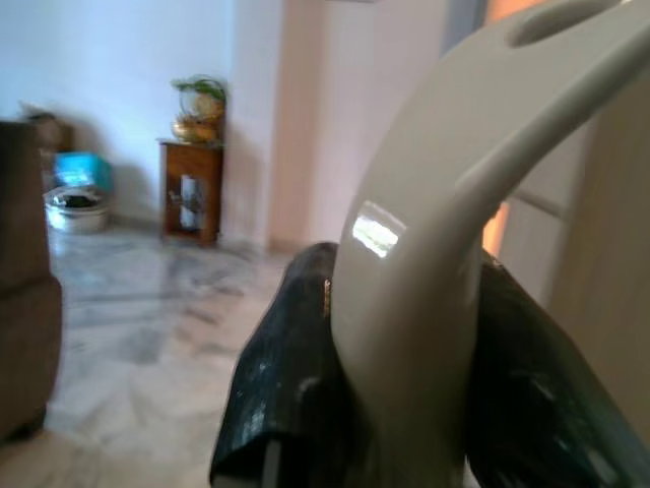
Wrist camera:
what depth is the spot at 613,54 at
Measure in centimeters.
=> 6.2 centimetres.
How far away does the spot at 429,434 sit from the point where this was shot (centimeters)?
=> 6.2 centimetres.
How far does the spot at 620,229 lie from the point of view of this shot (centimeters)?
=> 71.8 centimetres.
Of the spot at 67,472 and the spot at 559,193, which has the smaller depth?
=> The spot at 559,193.
